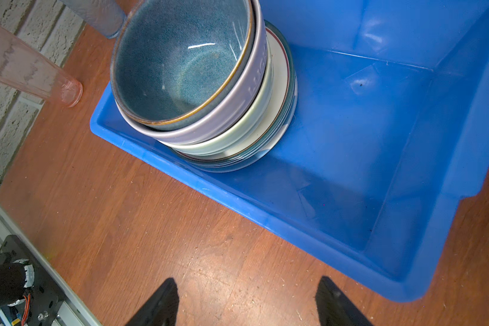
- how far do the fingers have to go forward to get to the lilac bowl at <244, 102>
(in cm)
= 11.3
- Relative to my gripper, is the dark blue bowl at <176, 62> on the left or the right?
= left
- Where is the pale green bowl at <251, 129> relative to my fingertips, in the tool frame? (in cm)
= right: 0.7, up: 3.4, forward: 13.9
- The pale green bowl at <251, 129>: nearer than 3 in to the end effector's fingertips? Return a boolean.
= False
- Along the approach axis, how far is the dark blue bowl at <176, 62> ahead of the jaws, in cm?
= 20.1
